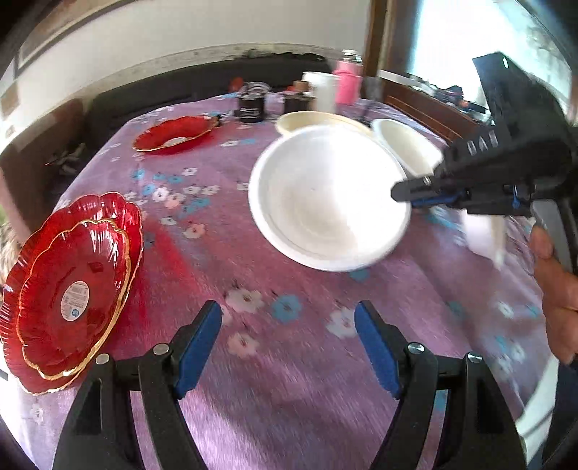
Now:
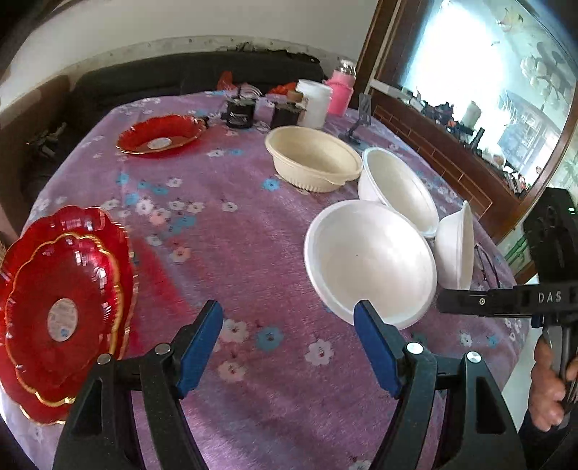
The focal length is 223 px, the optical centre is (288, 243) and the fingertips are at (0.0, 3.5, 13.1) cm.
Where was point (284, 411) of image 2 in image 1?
[302, 390]
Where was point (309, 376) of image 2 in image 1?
[331, 349]
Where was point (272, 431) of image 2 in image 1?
[286, 413]
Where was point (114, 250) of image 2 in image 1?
[128, 231]
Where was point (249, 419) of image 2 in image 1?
[260, 399]
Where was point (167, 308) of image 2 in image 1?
[177, 282]
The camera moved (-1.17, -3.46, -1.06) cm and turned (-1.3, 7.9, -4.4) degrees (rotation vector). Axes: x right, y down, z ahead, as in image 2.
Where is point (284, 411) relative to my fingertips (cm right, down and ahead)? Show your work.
Match in image 1: (302, 390)
Lens distortion: too large to triangulate
Estimated depth ≈ 13.0 cm
Right of the camera ≈ -0.3 cm
Down from the camera ≈ 12.3 cm
From the fingertips = (right, down, depth) - fingertips = (-0.3, 12.3, 13.0) - (0.0, 3.5, 13.1) = (-0.3, 8.8, -0.1) cm
Would the fingertips close on that exact spot? no
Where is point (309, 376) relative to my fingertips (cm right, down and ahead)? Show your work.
Match in image 1: (331, 349)
Lens distortion: too large to triangulate
Estimated depth ≈ 15.3 cm
Right of the camera ≈ 1.7 cm
Down from the camera ≈ 10.5 cm
From the fingertips = (right, down, depth) - fingertips = (1.7, 10.5, 15.3) - (0.0, 3.5, 13.1) = (1.7, 7.0, 2.2) cm
Would the fingertips close on that exact spot? no
